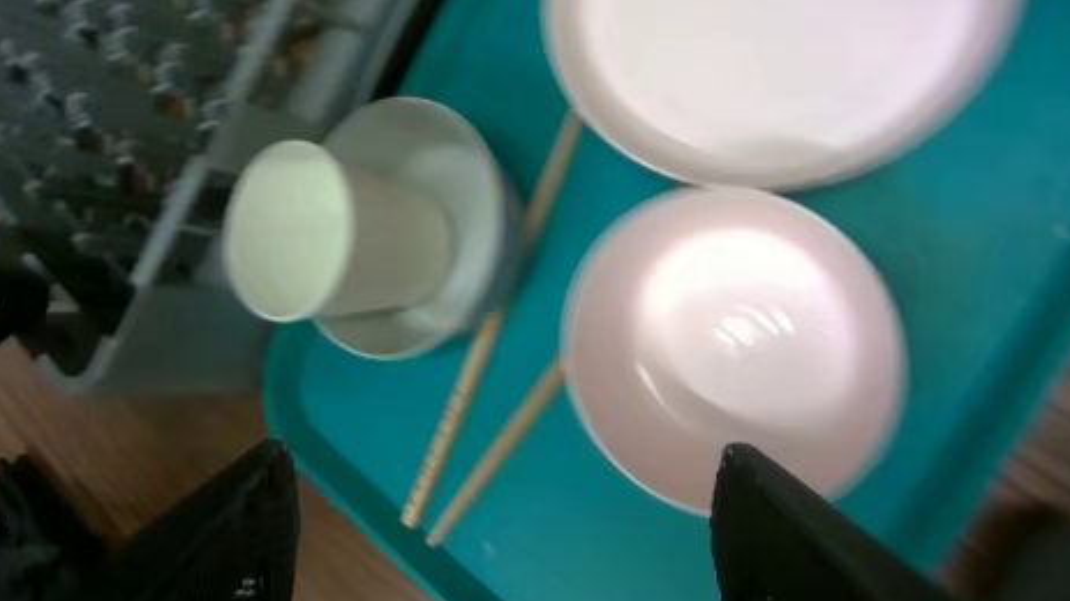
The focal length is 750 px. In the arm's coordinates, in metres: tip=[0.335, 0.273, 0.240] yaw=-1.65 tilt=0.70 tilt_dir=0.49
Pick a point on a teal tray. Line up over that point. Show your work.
Teal tray: at (1004, 223)
Where the gripper would land: (737, 368)
Offset right in the picture ≈ 0.097 m
Offset up in the picture ≈ 0.056 m
Picture right, in the arm's axes = (cos(yaw), sin(yaw)) = (cos(-1.65), sin(-1.65)) = (-0.079, -0.997)
Picture up, in the arm's axes = (-sin(yaw), cos(yaw)) = (0.997, -0.079)
Move = offset right · picture right + offset up · picture up = 0.097 · (-0.079, -0.997) + 0.056 · (0.997, -0.079) = (0.048, -0.101) m
New position = tip + move = (0.335, 0.273) + (0.048, -0.101) = (0.383, 0.172) m
Length of the move = √(0.048² + (-0.101)²) = 0.112 m
Lined up before the move (within 0.02 m)? 0.112 ≥ 0.02, so no
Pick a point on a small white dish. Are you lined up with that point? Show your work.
Small white dish: at (403, 139)
Where the gripper would land: (737, 368)
Offset right in the picture ≈ -0.150 m
Offset up in the picture ≈ 0.103 m
Picture right, in the arm's axes = (cos(yaw), sin(yaw)) = (cos(-1.65), sin(-1.65)) = (-0.079, -0.997)
Picture up, in the arm's axes = (-sin(yaw), cos(yaw)) = (0.997, -0.079)
Move = offset right · picture right + offset up · picture up = -0.150 · (-0.079, -0.997) + 0.103 · (0.997, -0.079) = (0.115, 0.141) m
New position = tip + move = (0.335, 0.273) + (0.115, 0.141) = (0.450, 0.414) m
Length of the move = √(0.115² + 0.141²) = 0.182 m
Lined up (within 0.02 m)? 0.182 ≥ 0.02, so no
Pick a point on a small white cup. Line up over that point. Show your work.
Small white cup: at (336, 241)
Where the gripper would land: (737, 368)
Offset right in the picture ≈ -0.146 m
Offset up in the picture ≈ 0.050 m
Picture right, in the arm's axes = (cos(yaw), sin(yaw)) = (cos(-1.65), sin(-1.65)) = (-0.079, -0.997)
Picture up, in the arm's axes = (-sin(yaw), cos(yaw)) = (0.997, -0.079)
Move = offset right · picture right + offset up · picture up = -0.146 · (-0.079, -0.997) + 0.050 · (0.997, -0.079) = (0.061, 0.142) m
New position = tip + move = (0.335, 0.273) + (0.061, 0.142) = (0.396, 0.415) m
Length of the move = √(0.061² + 0.142²) = 0.155 m
Lined up before the move (within 0.02 m)? 0.155 ≥ 0.02, so no
